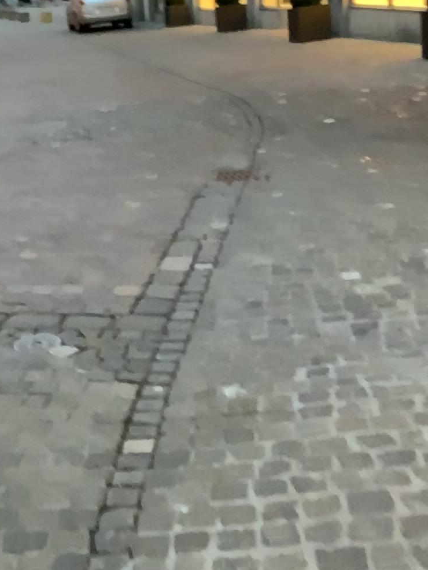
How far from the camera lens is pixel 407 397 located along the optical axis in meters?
2.78

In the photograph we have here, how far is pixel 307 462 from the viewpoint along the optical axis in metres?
2.48

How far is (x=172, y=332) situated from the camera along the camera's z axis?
3499 millimetres

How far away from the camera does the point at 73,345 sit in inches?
135

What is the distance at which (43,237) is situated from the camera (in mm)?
4839

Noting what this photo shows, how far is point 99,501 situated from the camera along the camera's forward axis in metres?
2.39

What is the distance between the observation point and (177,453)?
2609mm

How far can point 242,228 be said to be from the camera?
4817 millimetres

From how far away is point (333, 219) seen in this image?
192 inches
